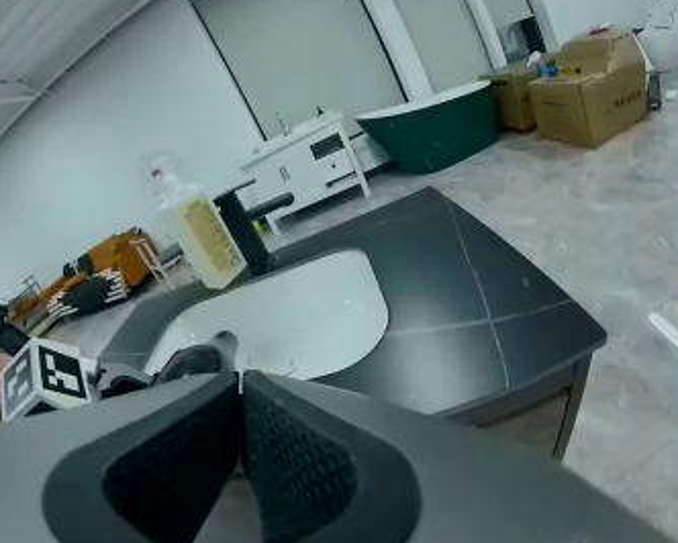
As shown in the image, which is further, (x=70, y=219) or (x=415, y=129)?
(x=70, y=219)

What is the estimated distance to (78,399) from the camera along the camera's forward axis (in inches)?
8.96

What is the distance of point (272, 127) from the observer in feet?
9.226

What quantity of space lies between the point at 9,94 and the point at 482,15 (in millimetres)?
4931

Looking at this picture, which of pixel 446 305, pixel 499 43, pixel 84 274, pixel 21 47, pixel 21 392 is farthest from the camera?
pixel 84 274

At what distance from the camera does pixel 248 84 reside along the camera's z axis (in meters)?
2.576

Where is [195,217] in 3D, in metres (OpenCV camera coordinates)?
(-0.274, -0.102, 0.547)

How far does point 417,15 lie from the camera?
250.5 cm

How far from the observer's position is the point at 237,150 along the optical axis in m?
2.823

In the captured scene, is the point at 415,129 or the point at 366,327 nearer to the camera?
the point at 366,327

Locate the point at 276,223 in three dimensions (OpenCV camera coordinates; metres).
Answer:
(-0.587, -0.459, 2.938)

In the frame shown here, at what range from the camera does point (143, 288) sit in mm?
2945

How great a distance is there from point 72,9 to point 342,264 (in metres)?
3.269

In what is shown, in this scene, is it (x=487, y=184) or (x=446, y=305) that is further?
(x=487, y=184)

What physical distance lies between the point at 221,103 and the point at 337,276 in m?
2.852

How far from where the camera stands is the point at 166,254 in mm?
2287

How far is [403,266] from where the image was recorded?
0.469m

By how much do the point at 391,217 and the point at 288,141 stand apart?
2.140 m

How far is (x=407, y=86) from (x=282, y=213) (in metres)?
1.744

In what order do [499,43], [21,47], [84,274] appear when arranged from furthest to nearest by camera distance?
[84,274] → [499,43] → [21,47]

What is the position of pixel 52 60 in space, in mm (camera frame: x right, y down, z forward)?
(-2827, -2164, 1832)

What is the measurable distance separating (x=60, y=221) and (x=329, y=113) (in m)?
3.514

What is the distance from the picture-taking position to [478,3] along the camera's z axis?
2.421m
